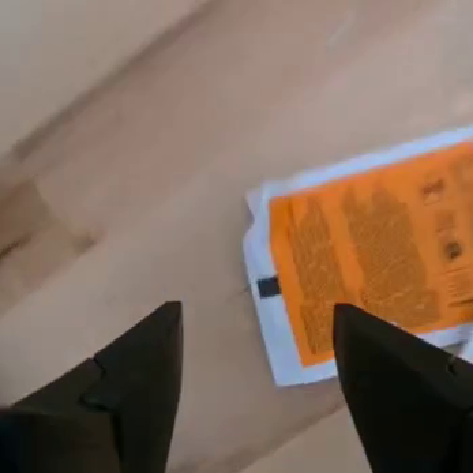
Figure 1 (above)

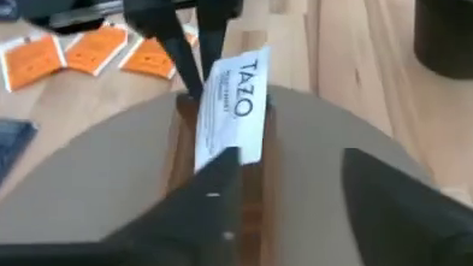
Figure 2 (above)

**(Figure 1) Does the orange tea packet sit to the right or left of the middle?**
Right

